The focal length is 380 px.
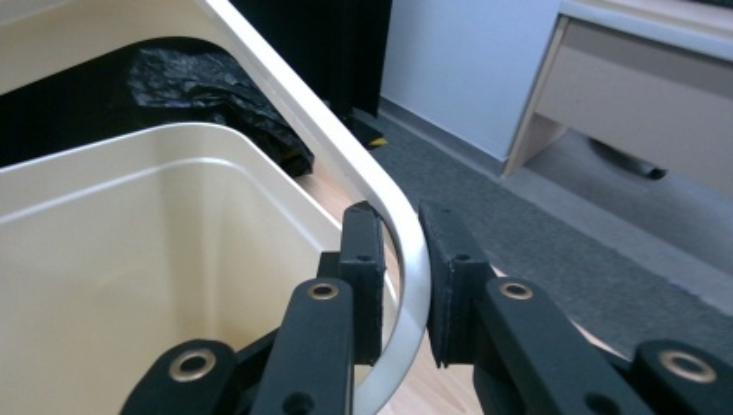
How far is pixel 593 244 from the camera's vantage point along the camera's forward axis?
137.2 cm

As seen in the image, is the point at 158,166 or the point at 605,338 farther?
the point at 605,338

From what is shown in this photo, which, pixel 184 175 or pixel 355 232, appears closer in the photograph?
pixel 355 232

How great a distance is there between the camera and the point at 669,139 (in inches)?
45.44

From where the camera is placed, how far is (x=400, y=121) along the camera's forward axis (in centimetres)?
192.7

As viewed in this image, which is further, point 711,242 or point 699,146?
point 711,242

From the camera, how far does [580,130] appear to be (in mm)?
1348

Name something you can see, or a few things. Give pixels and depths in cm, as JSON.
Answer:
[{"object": "dark bag", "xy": [199, 82], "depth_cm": 41.8}, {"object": "handle", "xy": [303, 104], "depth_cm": 12.5}]

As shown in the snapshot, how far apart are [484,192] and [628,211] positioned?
0.57m

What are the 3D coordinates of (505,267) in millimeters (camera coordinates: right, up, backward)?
(479, -206, -1282)

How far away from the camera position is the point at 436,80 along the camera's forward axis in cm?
167.4

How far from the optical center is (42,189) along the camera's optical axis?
0.18 meters

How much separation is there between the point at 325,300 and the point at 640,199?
6.205 feet

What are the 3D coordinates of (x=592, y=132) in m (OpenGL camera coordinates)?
(0.802, 0.265, -1.320)

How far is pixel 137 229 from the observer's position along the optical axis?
20.9 cm

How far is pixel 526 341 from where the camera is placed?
0.06 metres

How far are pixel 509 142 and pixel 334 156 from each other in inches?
62.00

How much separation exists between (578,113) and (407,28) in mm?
807
